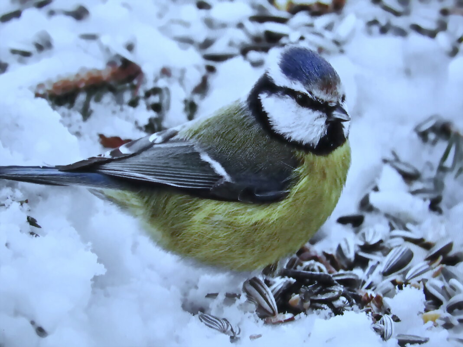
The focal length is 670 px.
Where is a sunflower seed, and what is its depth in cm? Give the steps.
Location: (219, 324)
Opposite edges: (197, 315), (239, 333)
Apparent size = √((239 - 197)² + (333 - 315)²) = 46 px
Real size ≈ 1.1 cm
Distance = focal length × real size / apparent size = 670 × 1.1 / 46 = 16.0 cm
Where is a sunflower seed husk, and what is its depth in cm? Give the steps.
Location: (309, 276)
Opposite edges: (281, 271), (334, 280)
Apparent size = √((334 - 281)² + (280 - 271)²) = 54 px
Real size ≈ 1.4 cm
Distance = focal length × real size / apparent size = 670 × 1.4 / 54 = 17.4 cm
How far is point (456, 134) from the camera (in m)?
0.20
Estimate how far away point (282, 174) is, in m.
0.16
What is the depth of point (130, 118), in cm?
19.2
